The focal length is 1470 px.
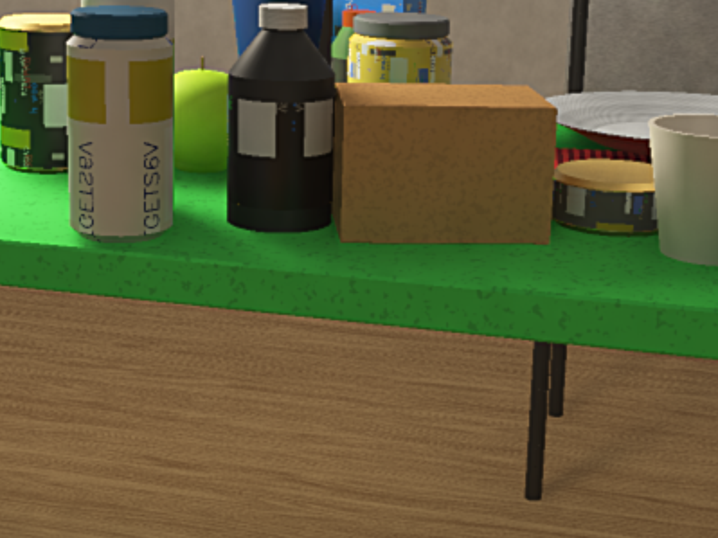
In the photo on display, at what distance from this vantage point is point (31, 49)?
104.6 cm

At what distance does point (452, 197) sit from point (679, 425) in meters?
1.920

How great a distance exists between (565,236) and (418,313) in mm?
150

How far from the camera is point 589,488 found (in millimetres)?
2436

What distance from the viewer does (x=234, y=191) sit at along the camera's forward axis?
3.067 feet

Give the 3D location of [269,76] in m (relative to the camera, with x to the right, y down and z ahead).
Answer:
(-0.056, -0.119, 0.903)

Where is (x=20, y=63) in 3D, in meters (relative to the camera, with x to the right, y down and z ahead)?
(-0.243, -0.147, 1.051)

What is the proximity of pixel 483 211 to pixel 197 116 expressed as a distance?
0.250 m

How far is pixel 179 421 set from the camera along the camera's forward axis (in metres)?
2.665

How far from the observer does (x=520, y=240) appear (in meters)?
0.914

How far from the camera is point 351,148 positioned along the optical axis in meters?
0.889

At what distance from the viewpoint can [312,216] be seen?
93.3 centimetres

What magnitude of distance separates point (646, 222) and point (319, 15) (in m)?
0.520

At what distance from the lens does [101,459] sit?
2.493 metres

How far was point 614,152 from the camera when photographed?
1.217 m

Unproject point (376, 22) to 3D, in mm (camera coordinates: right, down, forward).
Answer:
(15, -200, 1186)
